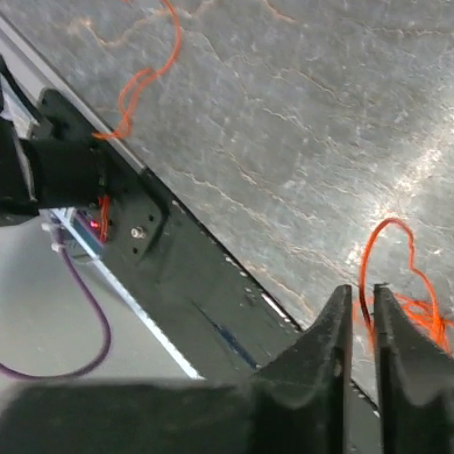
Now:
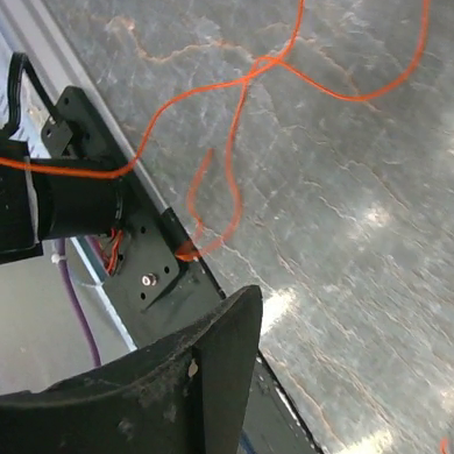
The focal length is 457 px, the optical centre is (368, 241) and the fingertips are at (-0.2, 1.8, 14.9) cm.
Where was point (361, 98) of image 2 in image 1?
[279, 15]
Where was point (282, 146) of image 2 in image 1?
[226, 78]
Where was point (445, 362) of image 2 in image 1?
[392, 213]
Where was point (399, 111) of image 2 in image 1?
[310, 14]
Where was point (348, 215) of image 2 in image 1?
[290, 116]
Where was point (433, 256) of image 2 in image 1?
[362, 124]
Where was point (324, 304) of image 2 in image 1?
[286, 201]
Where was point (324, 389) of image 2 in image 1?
[301, 278]
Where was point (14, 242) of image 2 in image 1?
[9, 191]
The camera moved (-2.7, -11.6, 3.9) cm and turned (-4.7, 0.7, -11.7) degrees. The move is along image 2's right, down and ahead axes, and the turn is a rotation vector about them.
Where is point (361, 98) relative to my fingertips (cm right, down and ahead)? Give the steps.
Match in image 1: (279, 15)
Lens distortion: small
With the camera's turn undone = (279, 15) rotated by (4.7, -0.7, 11.7) degrees = (323, -49)
Disparity in y = -49 - 98 = -147 px
Pixels from centre = -49 - 241 = -290 px
Depth = (focal length * move down - pixels from centre * move ahead) / disparity = (457 * (-11.6) - (-290) * 3.9) / (-147) = (-5301.2 - (-1131)) / (-147) = -4170.2 / (-147) = 28.4 cm
Right of the camera = (x - centre x) * depth / focal length = (361 - 368) * 28.4 / 457 = -0.4 cm
Down from the camera = (y - centre y) * depth / focal length = (98 - 241) * 28.4 / 457 = -8.9 cm
From the fingertips = (right, down, depth) - fingertips = (-0.4, -8.9, 28.4) - (-0.2, 1.8, 14.9) = (-0.2, -10.7, 13.5) cm
Between the fingers? no
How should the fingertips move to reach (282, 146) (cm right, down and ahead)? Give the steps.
Match in image 1: (226, 78)
Lens distortion: small
With the camera's turn undone = (226, 78) rotated by (4.7, -0.7, 11.7) degrees = (256, 6)
Disparity in y = 6 - 146 = -140 px
Pixels from centre = 6 - 241 = -235 px
Depth = (focal length * move down - pixels from centre * move ahead) / disparity = (457 * (-11.6) - (-235) * 3.9) / (-140) = (-5301.2 - (-916.5)) / (-140) = -4384.7 / (-140) = 31.3 cm
Right of the camera = (x - centre x) * depth / focal length = (282 - 368) * 31.3 / 457 = -5.9 cm
Down from the camera = (y - centre y) * depth / focal length = (146 - 241) * 31.3 / 457 = -6.5 cm
From the fingertips = (right, down, depth) - fingertips = (-5.9, -6.5, 31.3) - (-0.2, 1.8, 14.9) = (-5.7, -8.3, 16.4) cm
Between the fingers? no
